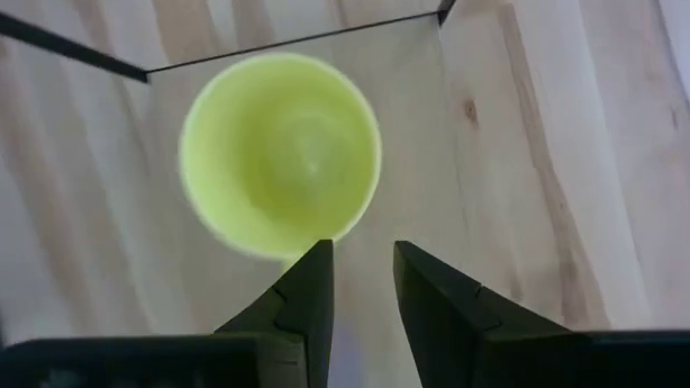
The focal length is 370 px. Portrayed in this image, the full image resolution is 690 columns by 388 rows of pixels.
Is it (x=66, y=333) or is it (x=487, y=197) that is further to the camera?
(x=66, y=333)

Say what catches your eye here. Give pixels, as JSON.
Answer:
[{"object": "yellow mug", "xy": [278, 151]}]

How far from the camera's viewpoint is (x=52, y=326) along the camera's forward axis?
32.4 cm

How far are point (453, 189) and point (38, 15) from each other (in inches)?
14.17

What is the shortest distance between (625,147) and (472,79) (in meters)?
0.124

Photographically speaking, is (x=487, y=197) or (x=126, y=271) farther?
(x=126, y=271)

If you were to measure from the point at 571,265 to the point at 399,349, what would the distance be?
14.9cm

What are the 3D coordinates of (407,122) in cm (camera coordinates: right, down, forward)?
(4.1, -4.7, 24.0)

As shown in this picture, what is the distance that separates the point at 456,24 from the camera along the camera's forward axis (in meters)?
0.273

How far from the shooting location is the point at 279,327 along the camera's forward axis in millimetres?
59

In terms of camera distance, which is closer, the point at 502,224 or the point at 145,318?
the point at 502,224

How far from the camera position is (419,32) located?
233 millimetres

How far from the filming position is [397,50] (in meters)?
0.235

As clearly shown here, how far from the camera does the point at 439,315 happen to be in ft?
0.250

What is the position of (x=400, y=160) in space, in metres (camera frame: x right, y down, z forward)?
(0.037, -0.022, 0.243)

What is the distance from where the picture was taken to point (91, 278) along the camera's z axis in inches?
12.43

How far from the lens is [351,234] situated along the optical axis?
0.828 ft

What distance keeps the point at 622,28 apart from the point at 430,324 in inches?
11.73
